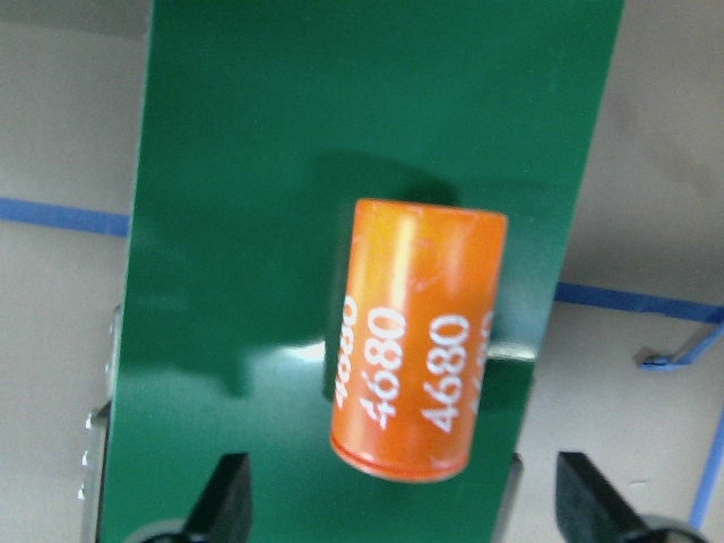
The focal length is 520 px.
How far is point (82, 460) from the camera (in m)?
0.26
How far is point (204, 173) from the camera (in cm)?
17.0
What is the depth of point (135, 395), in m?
0.18
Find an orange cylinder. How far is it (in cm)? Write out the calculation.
Pixel: (423, 274)
Edges: (398, 480), (432, 206)
Span in the image = √((432 - 398)² + (480 - 206)²) = 276 px
True span ≈ 7.9 cm
Distance from the camera = focal length · true span / span in the image = 520 · 7.9 / 276 = 14.9 cm
